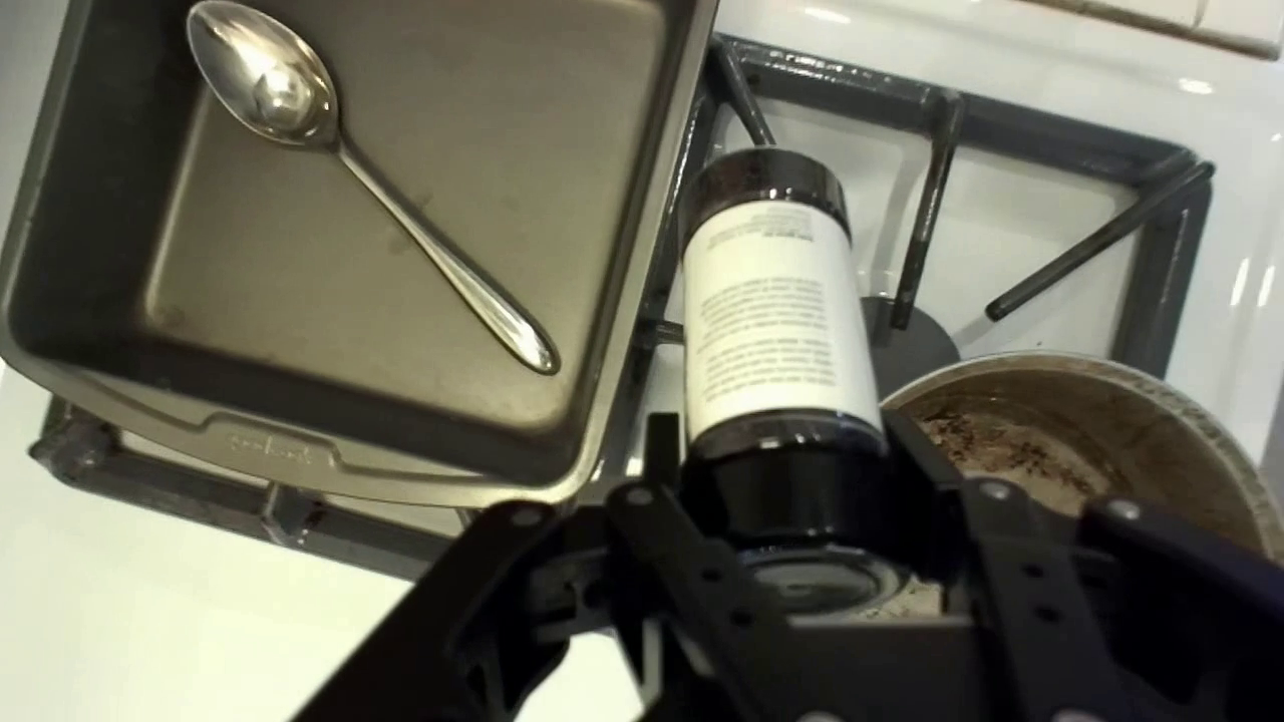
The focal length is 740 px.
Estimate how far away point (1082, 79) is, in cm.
31.9
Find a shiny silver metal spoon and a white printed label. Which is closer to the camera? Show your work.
Shiny silver metal spoon: at (265, 73), depth ≈ 28.4 cm
White printed label: at (777, 347), depth ≈ 14.4 cm
Compare the depths: 14.4 < 28.4
Answer: white printed label
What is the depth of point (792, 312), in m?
0.149
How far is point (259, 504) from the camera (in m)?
0.302
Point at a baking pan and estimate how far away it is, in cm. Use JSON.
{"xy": [234, 312], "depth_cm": 30.0}
